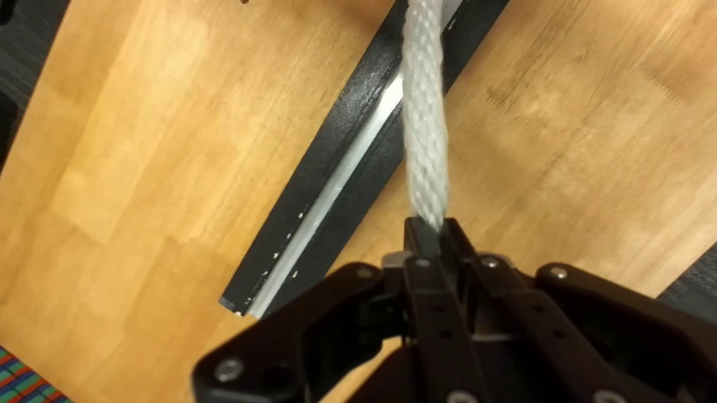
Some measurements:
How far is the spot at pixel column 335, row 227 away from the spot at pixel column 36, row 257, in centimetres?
Around 38.5cm, point to point.
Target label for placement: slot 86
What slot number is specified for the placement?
Slot 86
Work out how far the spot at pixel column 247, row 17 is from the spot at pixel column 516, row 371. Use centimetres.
I'd say 37.7cm.
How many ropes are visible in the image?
One
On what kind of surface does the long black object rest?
A wooden surface
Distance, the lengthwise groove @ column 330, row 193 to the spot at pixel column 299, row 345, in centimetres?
It comes to 24.6cm.
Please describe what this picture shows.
A black gripper holds a white braided rope above a black strip with a pale channel along its length, which lies on a wooden surface.
